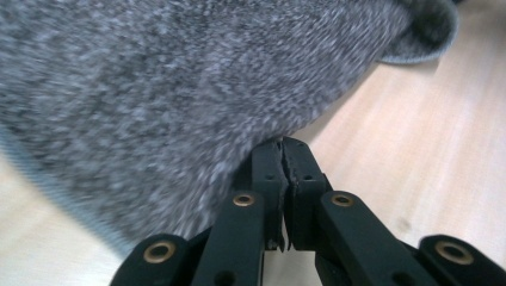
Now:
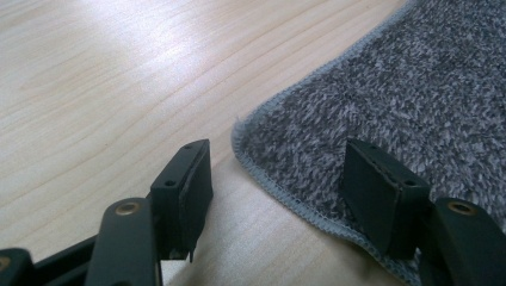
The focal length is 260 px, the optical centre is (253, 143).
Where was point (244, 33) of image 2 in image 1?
out of view
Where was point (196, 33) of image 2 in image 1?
out of view
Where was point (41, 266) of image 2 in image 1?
on the gripper
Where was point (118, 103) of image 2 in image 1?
out of view
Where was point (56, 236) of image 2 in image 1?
out of view
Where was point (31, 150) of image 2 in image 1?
out of view
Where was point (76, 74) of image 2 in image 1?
out of view
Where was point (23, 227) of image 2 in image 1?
out of view
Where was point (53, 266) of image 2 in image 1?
on the gripper
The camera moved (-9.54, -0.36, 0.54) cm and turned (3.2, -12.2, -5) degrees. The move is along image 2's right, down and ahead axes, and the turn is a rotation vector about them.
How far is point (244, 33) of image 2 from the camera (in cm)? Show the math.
Match in image 1: out of view, so can't triangulate
Depth by eye ≈ 16.1 cm
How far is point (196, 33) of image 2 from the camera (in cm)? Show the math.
Match in image 1: out of view, so can't triangulate
Depth by eye ≈ 16.1 cm
